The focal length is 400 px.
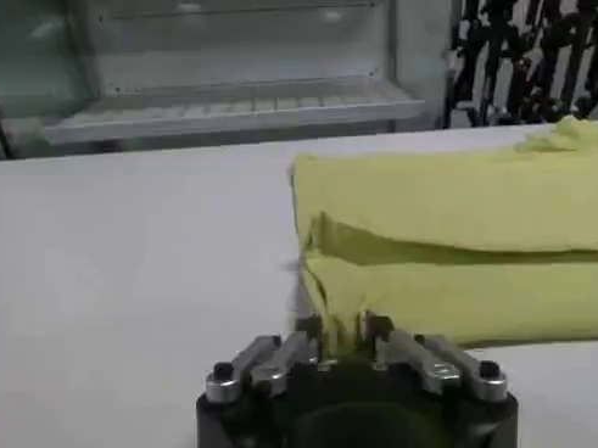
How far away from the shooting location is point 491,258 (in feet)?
0.897

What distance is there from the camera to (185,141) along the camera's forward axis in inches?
49.16

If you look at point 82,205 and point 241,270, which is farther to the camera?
point 82,205

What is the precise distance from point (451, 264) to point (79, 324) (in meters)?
0.239

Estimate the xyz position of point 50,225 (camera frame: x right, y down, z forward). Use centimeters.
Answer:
(-21.9, 0.2, 36.4)

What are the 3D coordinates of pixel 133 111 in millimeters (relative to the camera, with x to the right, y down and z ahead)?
(-419, -286, 1042)

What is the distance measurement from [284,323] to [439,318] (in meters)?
0.087

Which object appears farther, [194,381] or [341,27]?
[341,27]

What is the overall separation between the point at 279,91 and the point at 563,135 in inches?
32.37

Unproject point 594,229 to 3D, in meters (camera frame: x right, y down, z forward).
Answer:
(0.227, 0.004, 0.294)

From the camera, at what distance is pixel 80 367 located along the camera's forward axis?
0.214 meters

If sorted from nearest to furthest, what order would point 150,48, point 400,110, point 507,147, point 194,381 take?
point 194,381, point 507,147, point 400,110, point 150,48

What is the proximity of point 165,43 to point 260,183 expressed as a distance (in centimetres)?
97.9

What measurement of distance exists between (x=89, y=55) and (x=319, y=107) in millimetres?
731

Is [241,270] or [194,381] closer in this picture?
[194,381]

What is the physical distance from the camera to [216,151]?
0.521m

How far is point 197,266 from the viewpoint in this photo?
292mm

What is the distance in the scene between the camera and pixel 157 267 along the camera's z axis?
29.4 centimetres

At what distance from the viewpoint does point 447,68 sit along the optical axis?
829 millimetres

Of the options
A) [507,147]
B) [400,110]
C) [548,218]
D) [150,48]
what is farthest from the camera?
[150,48]

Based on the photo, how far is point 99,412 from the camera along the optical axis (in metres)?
0.189

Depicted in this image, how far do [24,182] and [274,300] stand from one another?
14.55 inches

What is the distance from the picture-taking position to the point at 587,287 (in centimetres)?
23.4
